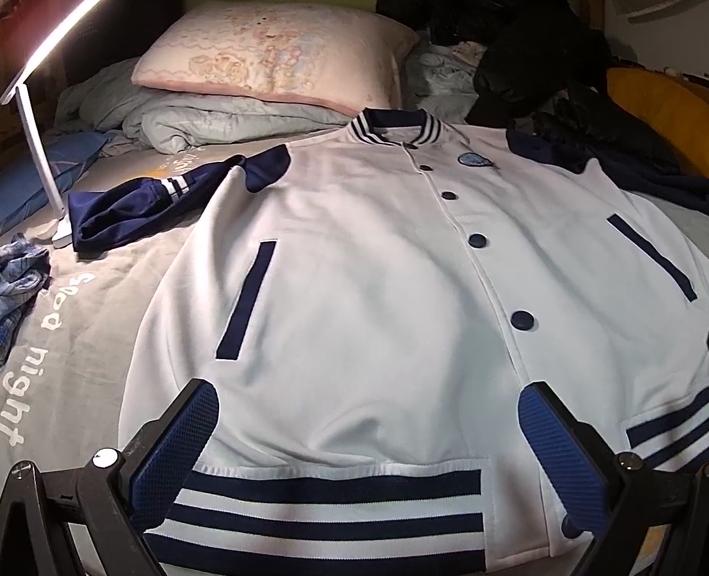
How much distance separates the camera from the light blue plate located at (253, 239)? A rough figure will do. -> No light blue plate visible.
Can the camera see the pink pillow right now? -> Yes.
